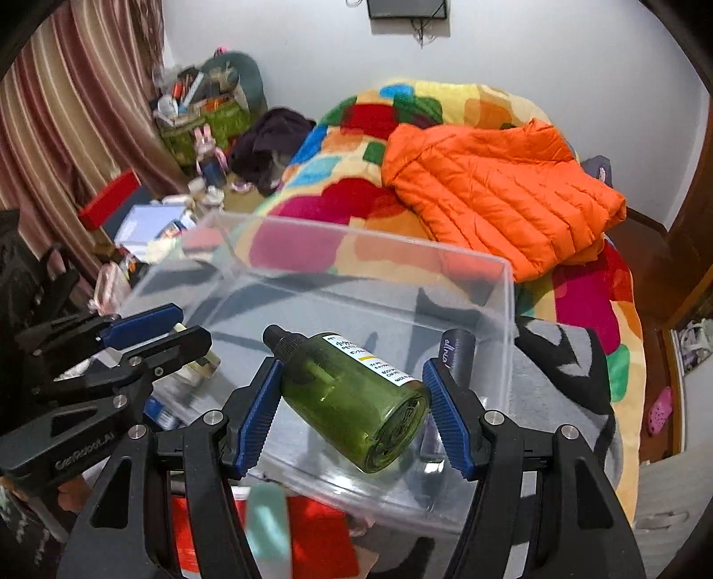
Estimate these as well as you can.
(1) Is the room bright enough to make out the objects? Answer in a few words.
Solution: Yes, it's well lit.
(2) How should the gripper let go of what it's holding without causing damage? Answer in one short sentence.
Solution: Lower it until it's resting on a surface, then open the jaws slowly.
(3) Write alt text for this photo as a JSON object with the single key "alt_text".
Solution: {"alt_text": "A black gripper with blue pads holds a green bottle over a clear plastic box, with a colourful bedspread and a puffy orange item behind."}
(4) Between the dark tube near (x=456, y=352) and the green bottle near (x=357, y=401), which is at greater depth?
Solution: The dark tube.
